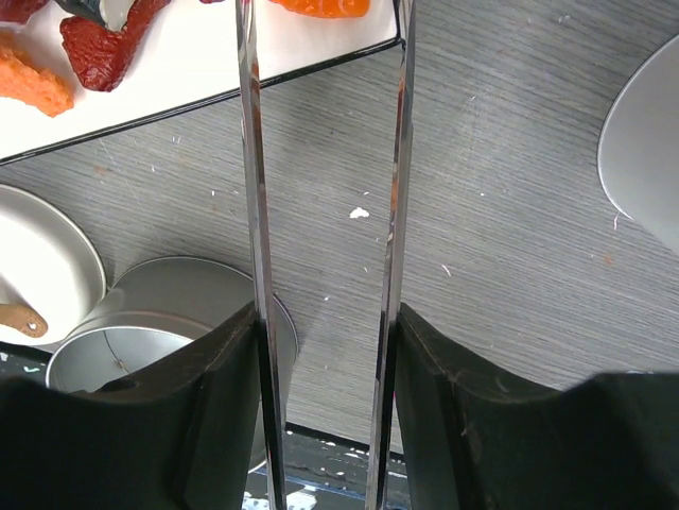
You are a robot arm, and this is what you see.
Operator: Need depth of the spot at pixel (53, 375) from the camera.
Robot: 22.9 cm
Operator: Is the camera closer to the spot at pixel (93, 405) than to the spot at pixel (665, 286)?
Robot: yes
Operator: I need to know which of the spot at pixel (360, 18) and the spot at pixel (672, 300) is farther from the camera.
Robot: the spot at pixel (672, 300)
Operator: If I drew a straight line from the spot at pixel (353, 311) to the spot at pixel (344, 77), how long would it be?
Robot: 14.2 cm
Operator: Depth of the spot at pixel (353, 311) from the viewer?
Robot: 27.3 cm
Operator: Tell me the distance from the viewpoint to the spot at pixel (344, 77).
Robot: 19.9 cm
